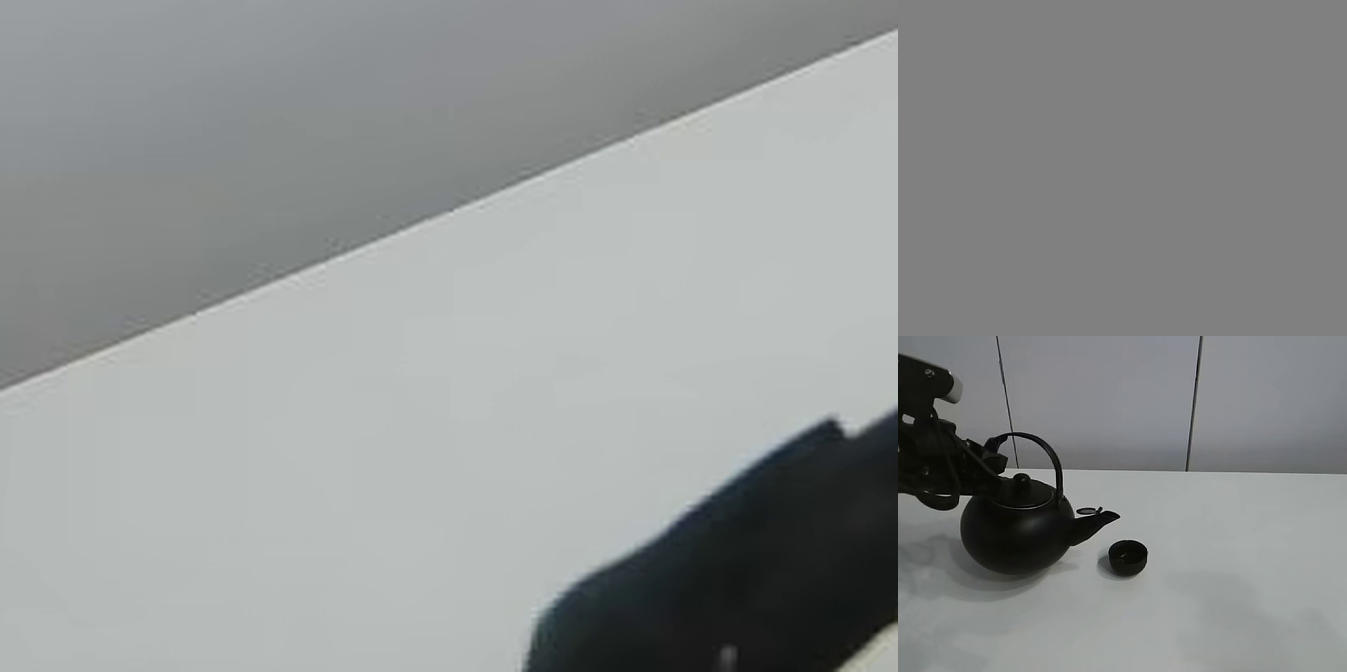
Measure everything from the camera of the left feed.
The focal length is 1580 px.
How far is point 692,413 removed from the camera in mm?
350

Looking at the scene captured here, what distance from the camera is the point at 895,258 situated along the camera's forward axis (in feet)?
1.225

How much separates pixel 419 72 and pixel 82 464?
0.170 metres

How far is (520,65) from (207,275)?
0.118m

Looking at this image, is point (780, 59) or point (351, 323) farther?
point (780, 59)

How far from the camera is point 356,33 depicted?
0.477m

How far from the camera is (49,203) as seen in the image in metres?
0.474

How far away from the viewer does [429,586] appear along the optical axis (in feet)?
1.086

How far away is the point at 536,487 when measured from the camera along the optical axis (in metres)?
0.345

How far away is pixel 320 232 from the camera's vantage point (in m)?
0.510

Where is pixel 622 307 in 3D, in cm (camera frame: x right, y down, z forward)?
(4.3, -0.7, 38.7)

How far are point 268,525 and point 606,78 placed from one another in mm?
223

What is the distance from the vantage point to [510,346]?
38.7 cm

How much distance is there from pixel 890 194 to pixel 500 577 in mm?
147

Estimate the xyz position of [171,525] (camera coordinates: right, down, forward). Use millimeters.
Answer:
(-63, 43, 366)

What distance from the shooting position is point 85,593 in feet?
1.170

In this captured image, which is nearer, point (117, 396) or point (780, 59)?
point (117, 396)

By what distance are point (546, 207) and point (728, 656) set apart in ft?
1.156

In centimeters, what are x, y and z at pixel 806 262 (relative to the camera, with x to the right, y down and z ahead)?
(8.7, -1.8, 38.1)

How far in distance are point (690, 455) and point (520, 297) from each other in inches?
3.09
